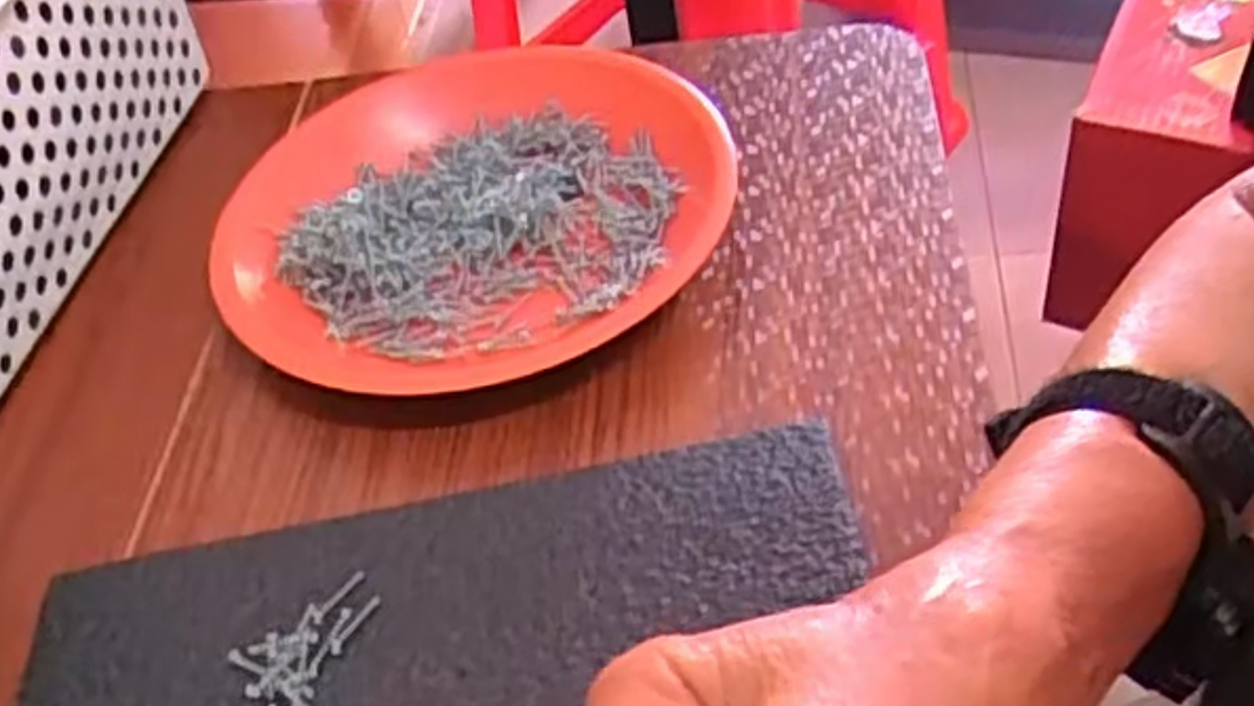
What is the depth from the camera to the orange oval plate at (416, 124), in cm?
47.8
